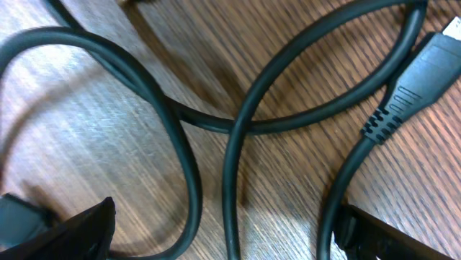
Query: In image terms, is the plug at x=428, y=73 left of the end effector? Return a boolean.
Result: false
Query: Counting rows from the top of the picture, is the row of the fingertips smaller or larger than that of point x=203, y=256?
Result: smaller
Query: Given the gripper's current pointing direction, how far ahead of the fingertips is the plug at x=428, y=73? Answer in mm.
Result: 6 millimetres
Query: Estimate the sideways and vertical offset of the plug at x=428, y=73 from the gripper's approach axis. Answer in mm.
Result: right: 66 millimetres, then up: 56 millimetres
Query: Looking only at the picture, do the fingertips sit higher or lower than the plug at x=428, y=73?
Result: lower
